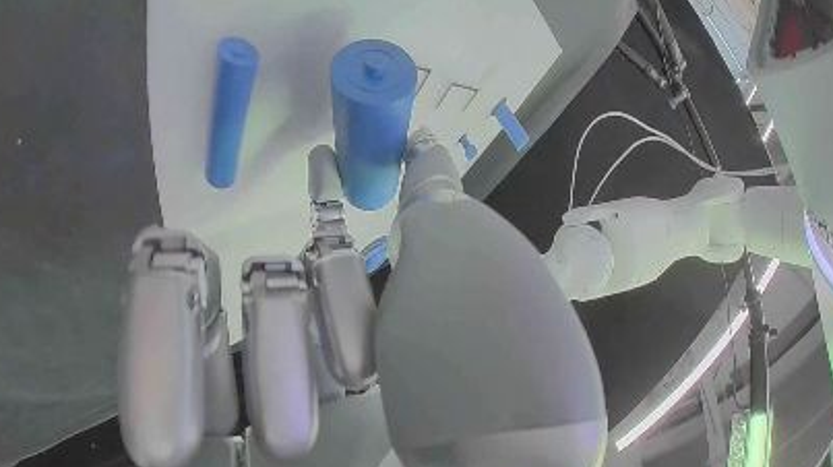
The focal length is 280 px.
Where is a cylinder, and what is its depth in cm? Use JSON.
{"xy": [234, 60], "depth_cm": 7.5}
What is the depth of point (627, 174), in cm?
55.6
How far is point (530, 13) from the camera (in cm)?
18.4
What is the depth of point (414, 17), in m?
0.125
